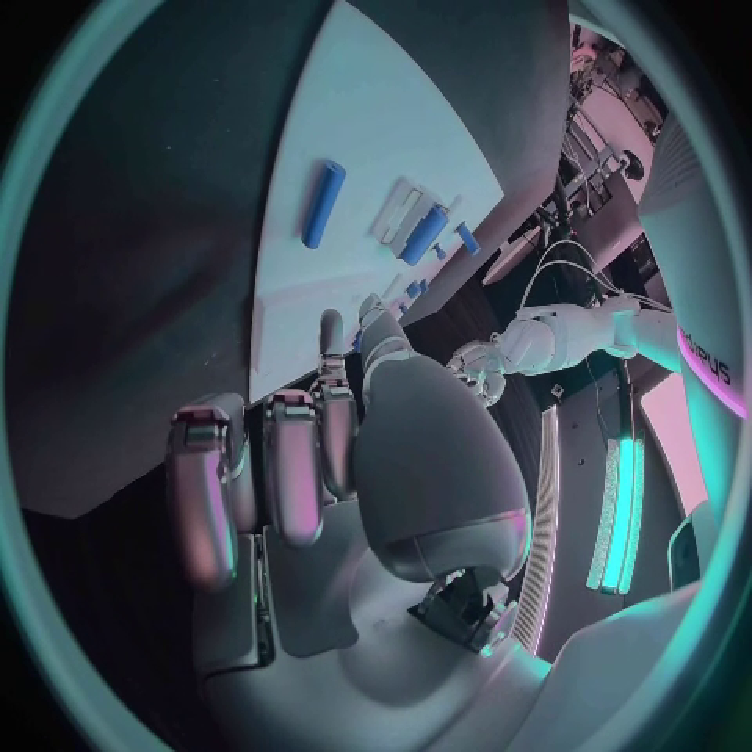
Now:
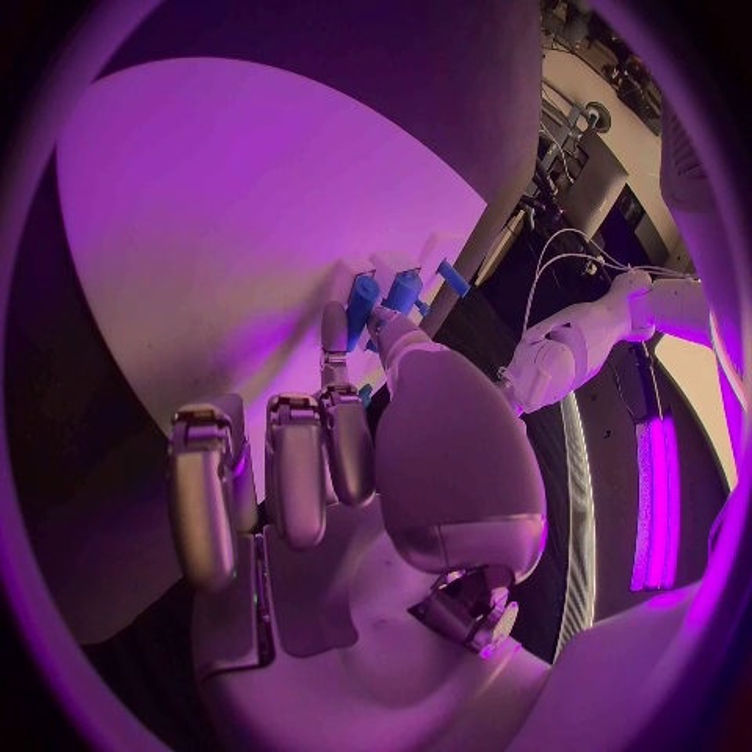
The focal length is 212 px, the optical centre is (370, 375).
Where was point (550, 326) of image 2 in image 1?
[540, 311]
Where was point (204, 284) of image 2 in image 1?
[344, 141]
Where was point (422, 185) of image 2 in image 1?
[460, 154]
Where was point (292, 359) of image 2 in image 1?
[354, 233]
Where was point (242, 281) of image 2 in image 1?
[359, 153]
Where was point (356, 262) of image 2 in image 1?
[413, 182]
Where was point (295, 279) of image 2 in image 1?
[380, 173]
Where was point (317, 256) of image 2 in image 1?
[395, 165]
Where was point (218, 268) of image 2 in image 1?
[354, 137]
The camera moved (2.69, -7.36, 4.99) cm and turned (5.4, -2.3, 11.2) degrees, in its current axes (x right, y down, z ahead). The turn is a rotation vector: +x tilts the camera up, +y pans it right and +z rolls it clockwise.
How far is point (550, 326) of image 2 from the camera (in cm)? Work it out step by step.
Same point in image 1: (540, 311)
Lens distortion: too large to triangulate
Depth by eye ≈ 28.2 cm
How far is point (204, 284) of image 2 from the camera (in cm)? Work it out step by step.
Same point in image 1: (344, 141)
Lens distortion: too large to triangulate
Depth by eye ≈ 6.0 cm
